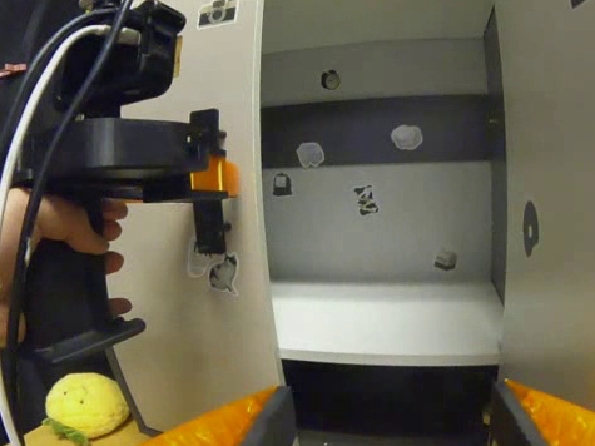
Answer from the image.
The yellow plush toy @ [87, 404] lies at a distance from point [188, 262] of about 16.8 in.
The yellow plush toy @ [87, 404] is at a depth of 21.4 in.
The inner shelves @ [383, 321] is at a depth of 17.9 in.
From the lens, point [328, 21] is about 19.1 in away.
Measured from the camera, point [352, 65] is 23.3 in away.
